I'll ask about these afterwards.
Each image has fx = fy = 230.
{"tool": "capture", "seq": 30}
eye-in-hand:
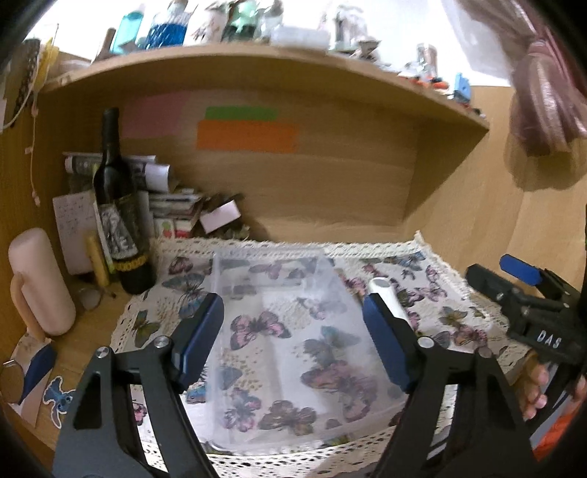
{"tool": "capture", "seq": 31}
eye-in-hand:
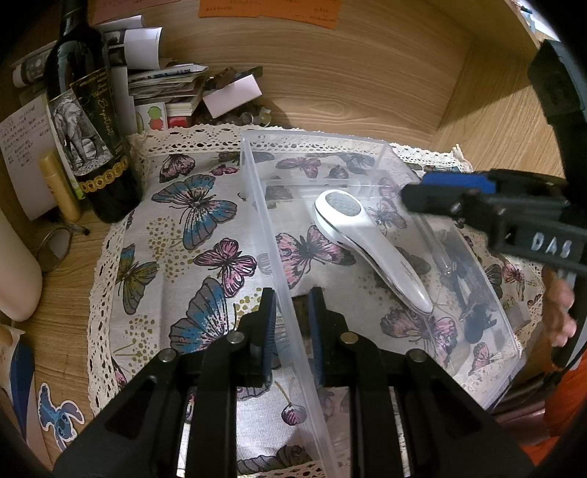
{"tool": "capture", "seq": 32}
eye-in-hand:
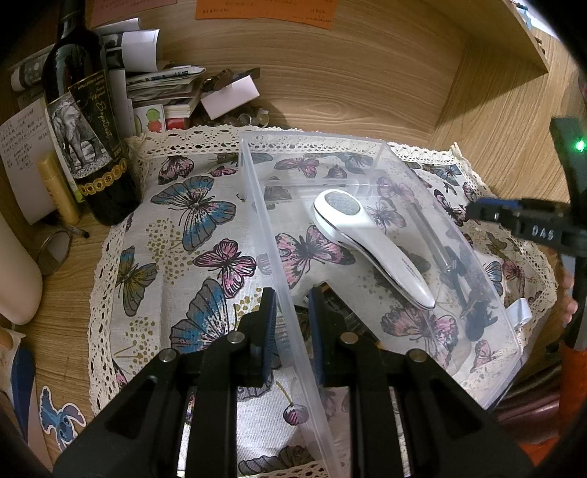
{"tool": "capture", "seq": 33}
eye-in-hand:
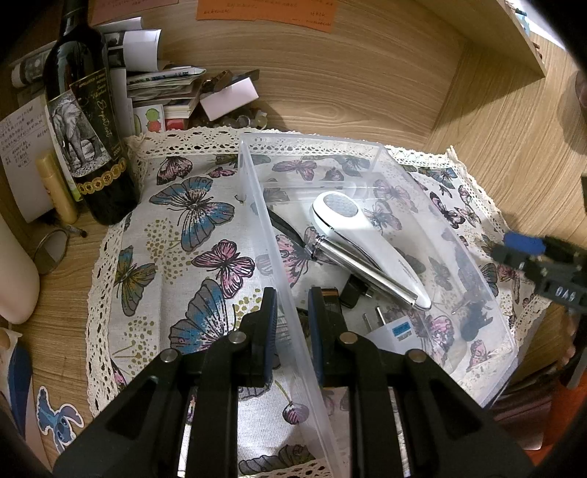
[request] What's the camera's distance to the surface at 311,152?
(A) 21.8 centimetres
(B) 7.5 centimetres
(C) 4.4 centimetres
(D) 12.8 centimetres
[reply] (A)
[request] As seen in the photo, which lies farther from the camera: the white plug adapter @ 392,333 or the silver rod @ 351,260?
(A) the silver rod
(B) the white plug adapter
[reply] (A)
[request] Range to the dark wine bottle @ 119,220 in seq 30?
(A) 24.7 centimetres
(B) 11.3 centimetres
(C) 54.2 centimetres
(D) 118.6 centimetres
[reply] (A)
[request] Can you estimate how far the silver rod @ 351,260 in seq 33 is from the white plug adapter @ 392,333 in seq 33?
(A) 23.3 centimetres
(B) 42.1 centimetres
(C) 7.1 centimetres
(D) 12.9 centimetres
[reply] (C)
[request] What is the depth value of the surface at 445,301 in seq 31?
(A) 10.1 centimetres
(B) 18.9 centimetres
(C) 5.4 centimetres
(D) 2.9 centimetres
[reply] (B)
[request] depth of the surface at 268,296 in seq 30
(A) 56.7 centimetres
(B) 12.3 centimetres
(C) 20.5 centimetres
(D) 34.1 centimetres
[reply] (D)
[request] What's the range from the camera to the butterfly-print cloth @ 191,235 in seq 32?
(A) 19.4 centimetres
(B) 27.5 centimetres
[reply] (A)
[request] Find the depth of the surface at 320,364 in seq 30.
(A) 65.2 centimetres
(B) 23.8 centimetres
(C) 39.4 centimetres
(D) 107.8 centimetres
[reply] (B)
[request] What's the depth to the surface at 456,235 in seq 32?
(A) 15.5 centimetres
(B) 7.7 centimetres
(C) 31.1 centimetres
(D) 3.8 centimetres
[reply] (A)
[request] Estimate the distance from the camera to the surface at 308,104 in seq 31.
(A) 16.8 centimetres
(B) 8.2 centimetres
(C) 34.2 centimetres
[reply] (C)
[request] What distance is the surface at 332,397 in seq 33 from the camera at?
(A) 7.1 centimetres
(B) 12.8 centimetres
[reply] (B)
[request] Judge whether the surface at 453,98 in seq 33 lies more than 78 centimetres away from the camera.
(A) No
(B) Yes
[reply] (A)
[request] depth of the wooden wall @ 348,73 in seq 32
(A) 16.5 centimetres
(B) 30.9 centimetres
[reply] (B)
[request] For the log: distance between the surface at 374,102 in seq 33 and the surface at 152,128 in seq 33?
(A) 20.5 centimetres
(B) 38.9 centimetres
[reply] (B)
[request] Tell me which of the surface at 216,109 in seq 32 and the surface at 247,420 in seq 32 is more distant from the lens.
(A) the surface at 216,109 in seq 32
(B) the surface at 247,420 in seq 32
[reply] (A)
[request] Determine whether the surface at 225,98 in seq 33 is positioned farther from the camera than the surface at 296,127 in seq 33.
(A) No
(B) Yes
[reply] (A)
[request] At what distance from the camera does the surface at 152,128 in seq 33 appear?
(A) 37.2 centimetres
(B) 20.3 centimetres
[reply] (B)
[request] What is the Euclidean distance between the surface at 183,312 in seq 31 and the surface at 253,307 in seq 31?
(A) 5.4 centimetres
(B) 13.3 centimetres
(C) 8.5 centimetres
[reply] (A)
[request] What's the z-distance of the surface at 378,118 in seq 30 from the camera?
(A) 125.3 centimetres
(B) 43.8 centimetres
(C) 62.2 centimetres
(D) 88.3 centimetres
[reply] (B)
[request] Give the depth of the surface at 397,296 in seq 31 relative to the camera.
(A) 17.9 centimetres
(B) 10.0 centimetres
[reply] (A)
